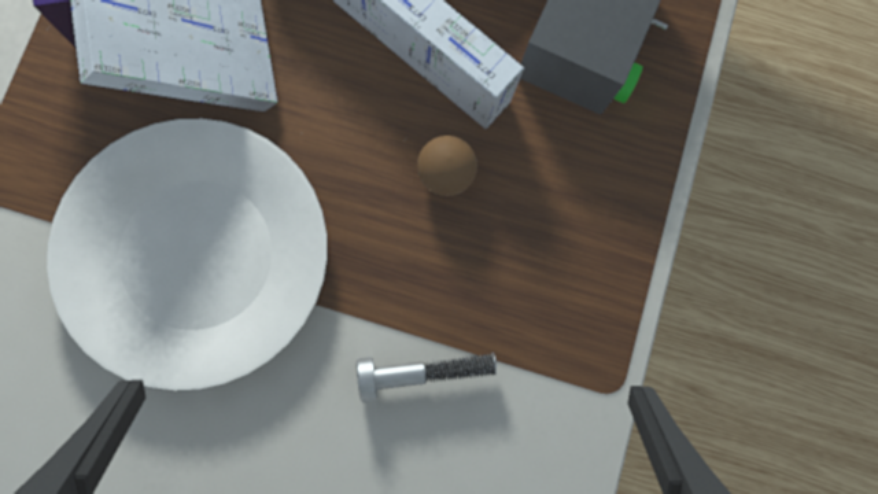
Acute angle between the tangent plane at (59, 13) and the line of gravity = 0 degrees
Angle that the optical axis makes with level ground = 80 degrees
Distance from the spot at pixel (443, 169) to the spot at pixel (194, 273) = 19.2 centimetres
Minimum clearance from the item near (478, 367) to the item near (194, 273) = 4.4 centimetres
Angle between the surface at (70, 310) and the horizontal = 26 degrees
